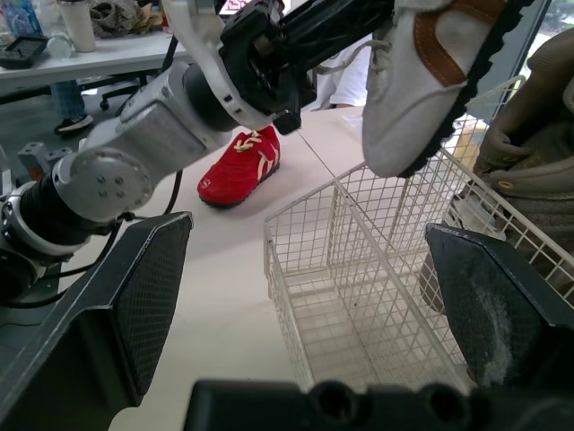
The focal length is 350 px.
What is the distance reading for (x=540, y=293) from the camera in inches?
2.47

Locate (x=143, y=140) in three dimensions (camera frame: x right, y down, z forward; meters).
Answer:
(-0.087, -0.045, 0.209)

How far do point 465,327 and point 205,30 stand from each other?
17.6 centimetres

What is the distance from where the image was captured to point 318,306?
352mm

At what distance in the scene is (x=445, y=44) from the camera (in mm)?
160

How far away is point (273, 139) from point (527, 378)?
1.624 feet

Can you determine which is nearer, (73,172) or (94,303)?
(94,303)

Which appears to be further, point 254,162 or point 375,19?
point 254,162

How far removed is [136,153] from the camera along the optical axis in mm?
215

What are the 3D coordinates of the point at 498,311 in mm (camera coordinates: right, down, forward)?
(42, 19, 68)

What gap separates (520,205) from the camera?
0.667ft

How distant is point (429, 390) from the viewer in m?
0.05

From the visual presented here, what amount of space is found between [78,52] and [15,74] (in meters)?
0.20

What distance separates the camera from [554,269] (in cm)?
17.2

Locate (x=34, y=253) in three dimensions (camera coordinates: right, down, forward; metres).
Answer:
(-0.181, 0.028, 0.246)

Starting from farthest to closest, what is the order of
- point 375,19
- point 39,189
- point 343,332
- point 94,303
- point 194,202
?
1. point 194,202
2. point 343,332
3. point 39,189
4. point 375,19
5. point 94,303

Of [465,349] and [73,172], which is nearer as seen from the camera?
[465,349]

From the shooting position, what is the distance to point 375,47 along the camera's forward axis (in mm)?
178

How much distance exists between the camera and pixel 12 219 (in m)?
0.23

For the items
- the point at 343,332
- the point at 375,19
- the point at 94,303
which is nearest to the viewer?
the point at 94,303

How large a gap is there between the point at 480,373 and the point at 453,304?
1.7cm

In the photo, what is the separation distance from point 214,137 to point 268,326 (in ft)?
0.64

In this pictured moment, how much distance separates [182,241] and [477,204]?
20.4 centimetres
